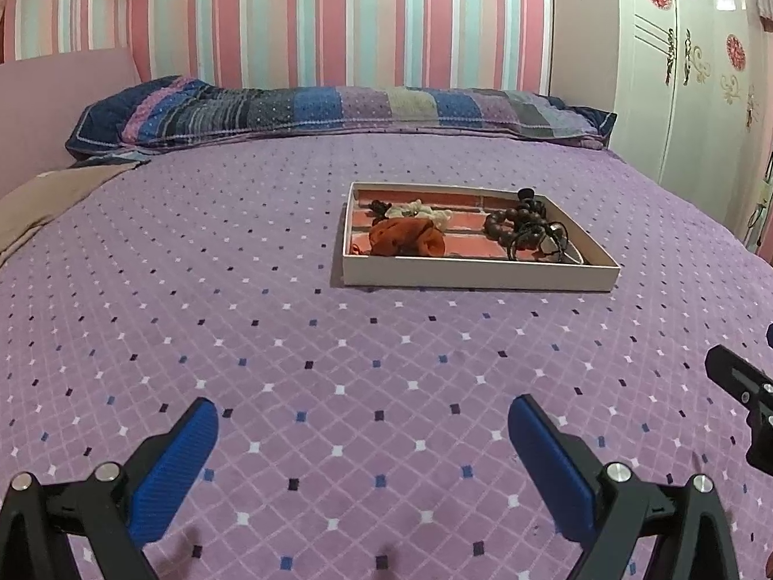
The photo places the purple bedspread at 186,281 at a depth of 370 millimetres.
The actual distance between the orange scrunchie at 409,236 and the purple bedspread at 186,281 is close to 252 millimetres.
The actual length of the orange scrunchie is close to 75 millimetres.
